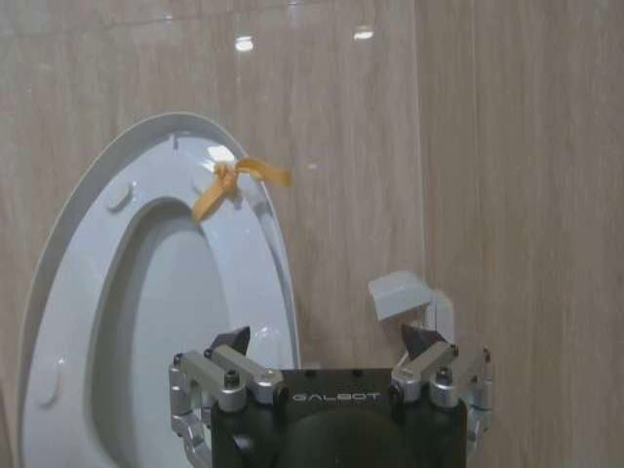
- Along the viewing direction, how far away is the spot at (154, 449) (cm)?
- 45.9 centimetres.
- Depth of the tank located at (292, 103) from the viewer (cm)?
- No tank in this image.
